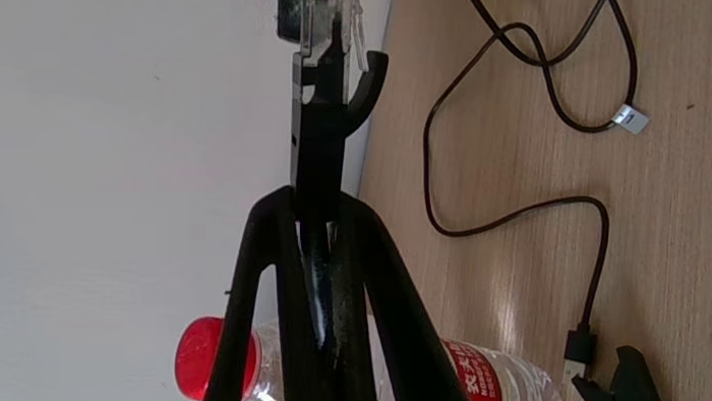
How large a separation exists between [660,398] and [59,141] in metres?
0.355

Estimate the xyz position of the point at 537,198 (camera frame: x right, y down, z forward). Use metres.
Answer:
(0.107, 0.000, 0.423)

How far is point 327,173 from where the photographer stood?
0.393ft

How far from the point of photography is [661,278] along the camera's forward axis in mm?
355

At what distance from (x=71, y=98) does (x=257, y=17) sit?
16.1 cm

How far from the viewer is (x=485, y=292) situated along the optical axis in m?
0.431

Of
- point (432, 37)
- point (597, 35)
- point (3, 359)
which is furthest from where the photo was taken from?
point (432, 37)

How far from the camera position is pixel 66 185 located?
38.7cm

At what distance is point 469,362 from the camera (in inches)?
12.61

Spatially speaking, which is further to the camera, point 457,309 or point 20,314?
point 457,309

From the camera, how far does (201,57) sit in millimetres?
462

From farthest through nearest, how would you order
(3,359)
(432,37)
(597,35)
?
(432,37)
(597,35)
(3,359)

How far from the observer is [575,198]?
402 mm

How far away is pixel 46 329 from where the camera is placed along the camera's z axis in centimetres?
36.7

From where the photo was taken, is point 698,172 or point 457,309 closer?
point 698,172

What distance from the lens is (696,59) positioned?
381 mm

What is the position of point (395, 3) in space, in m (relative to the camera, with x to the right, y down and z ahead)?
(0.030, -0.167, 0.590)

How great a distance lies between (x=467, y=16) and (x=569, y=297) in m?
0.233

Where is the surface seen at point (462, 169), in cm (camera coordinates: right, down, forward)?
(7.0, -2.1, 47.7)

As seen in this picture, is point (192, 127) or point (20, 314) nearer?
point (20, 314)

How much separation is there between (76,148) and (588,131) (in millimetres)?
305

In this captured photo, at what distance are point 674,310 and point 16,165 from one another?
0.361 m

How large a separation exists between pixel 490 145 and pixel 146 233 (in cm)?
23.5
